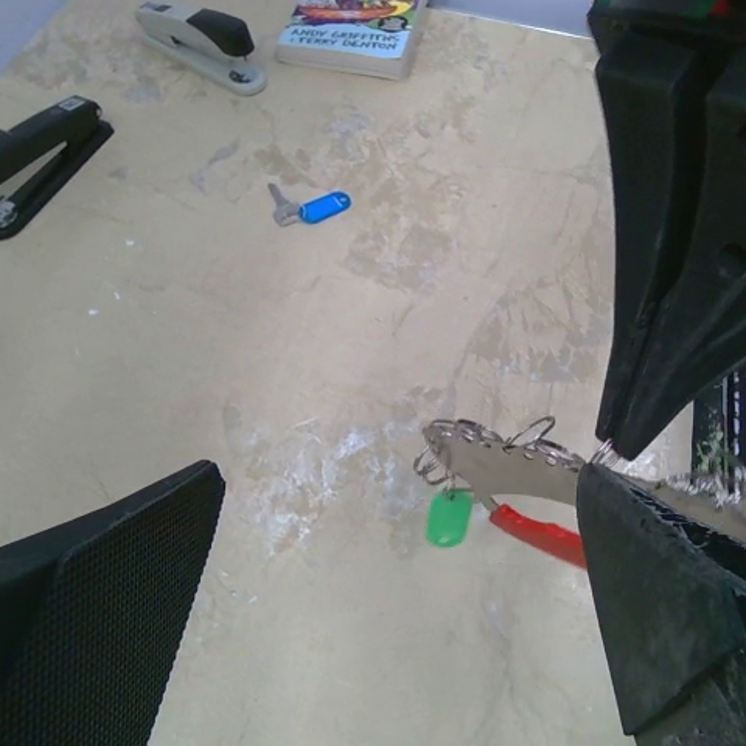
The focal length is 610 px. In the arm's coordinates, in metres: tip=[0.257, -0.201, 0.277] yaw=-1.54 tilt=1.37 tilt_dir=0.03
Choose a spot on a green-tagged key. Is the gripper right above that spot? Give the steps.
Green-tagged key: pixel (449, 512)
Going straight down, the gripper lands at: (410, 634)
Offset right in the image ≈ 0.024 m
Offset up in the image ≈ 0.077 m
Image right, in the arm's axes = (cos(yaw), sin(yaw)) = (cos(-1.54), sin(-1.54)) = (0.031, -1.000)
Image up, in the arm's axes = (-sin(yaw), cos(yaw)) = (1.000, 0.031)
Move = offset right * image right + offset up * image up = 0.024 * (0.031, -1.000) + 0.077 * (1.000, 0.031) = (0.078, -0.022) m
Target = tip + move = (0.257, -0.201) + (0.078, -0.022) = (0.335, -0.223) m
Distance to move = sqrt(0.078^2 + (-0.022)^2) = 0.081 m
Lined up (within 0.02 m)? 0.081 >= 0.02, so no
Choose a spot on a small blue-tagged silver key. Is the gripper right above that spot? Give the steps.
Small blue-tagged silver key: pixel (322, 209)
Going straight down, the gripper lands at: (410, 634)
Offset right in the image ≈ -0.083 m
Offset up in the image ≈ 0.344 m
Image right, in the arm's axes = (cos(yaw), sin(yaw)) = (cos(-1.54), sin(-1.54)) = (0.031, -1.000)
Image up, in the arm's axes = (-sin(yaw), cos(yaw)) = (1.000, 0.031)
Move = offset right * image right + offset up * image up = -0.083 * (0.031, -1.000) + 0.344 * (1.000, 0.031) = (0.341, 0.094) m
Target = tip + move = (0.257, -0.201) + (0.341, 0.094) = (0.598, -0.107) m
Distance to move = sqrt(0.341^2 + 0.094^2) = 0.354 m
Lined up (within 0.02 m)? 0.354 >= 0.02, so no
